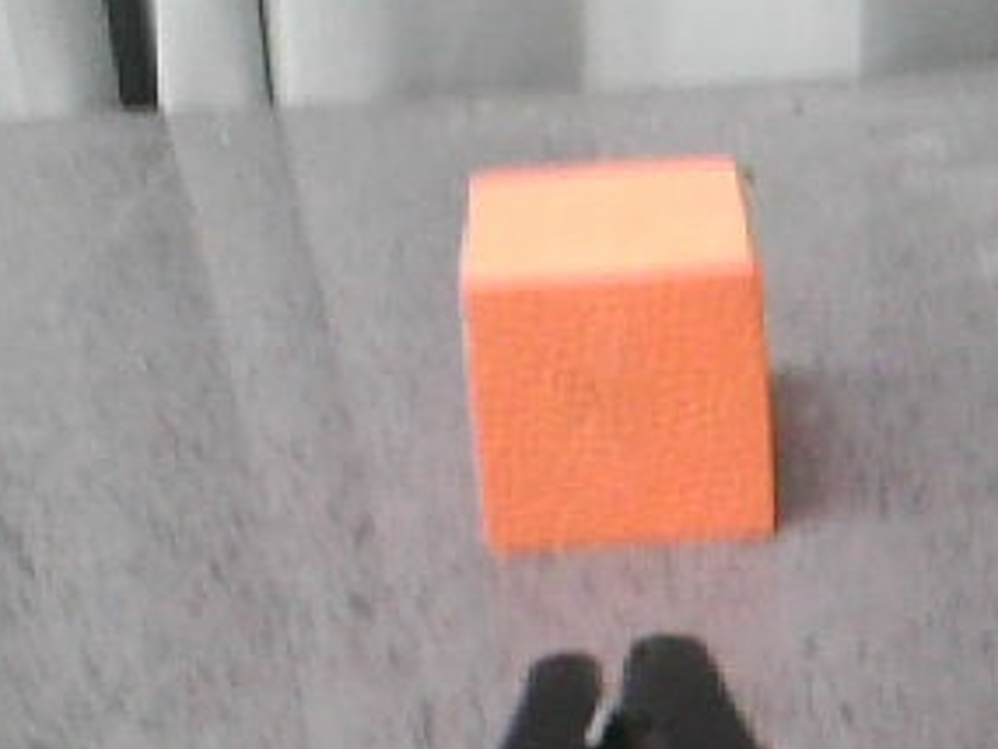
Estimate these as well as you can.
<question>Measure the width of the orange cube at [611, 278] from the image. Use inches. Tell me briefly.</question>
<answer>I'd estimate 2.3 in.</answer>
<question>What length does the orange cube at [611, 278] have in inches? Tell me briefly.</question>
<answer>Around 3.3 in, longest side.</answer>
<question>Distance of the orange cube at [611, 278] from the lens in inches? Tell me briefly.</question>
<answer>It's about 13.0 in away.</answer>
